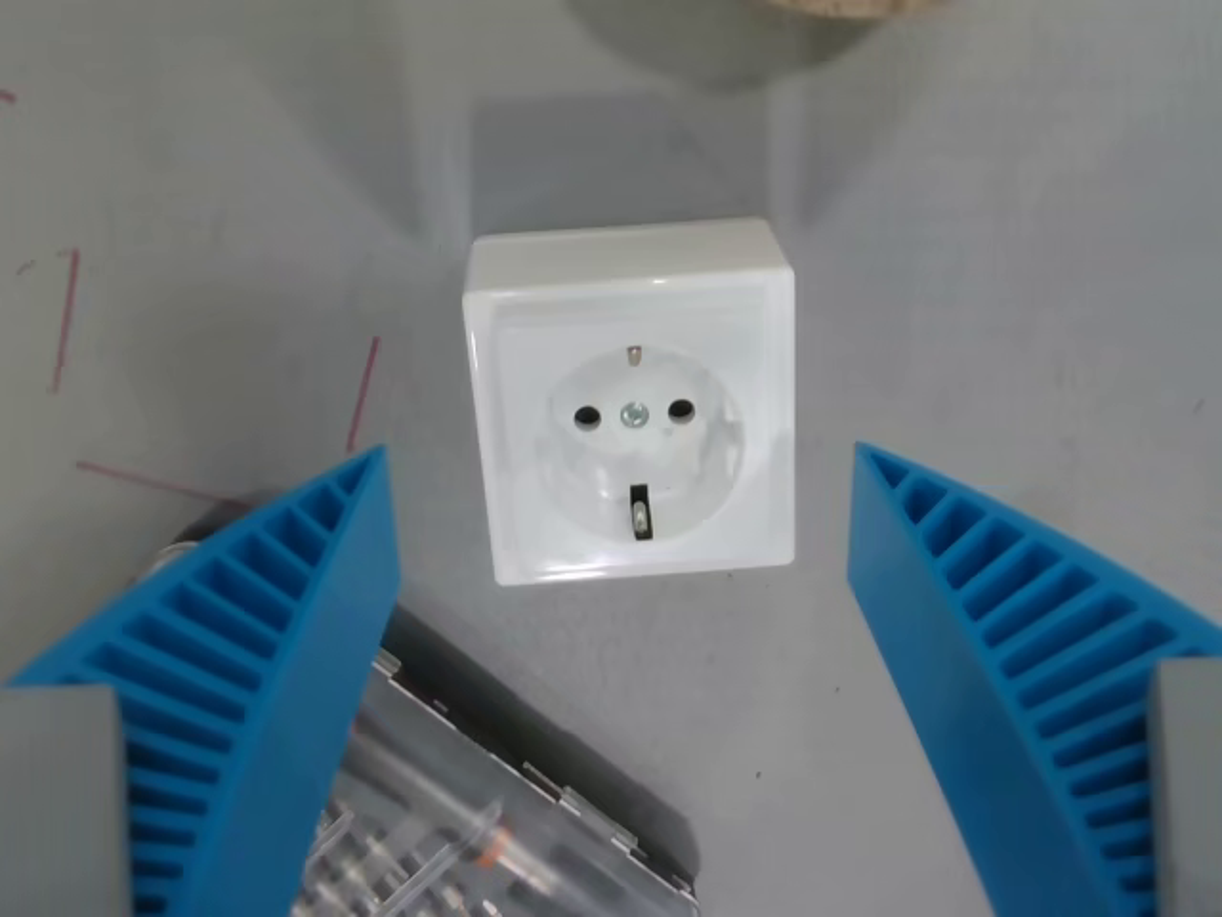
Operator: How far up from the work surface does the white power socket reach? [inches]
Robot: Approximately 2.0 inches
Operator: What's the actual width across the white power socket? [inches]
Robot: Approximately 2.4 inches
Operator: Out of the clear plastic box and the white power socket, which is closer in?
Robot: The white power socket
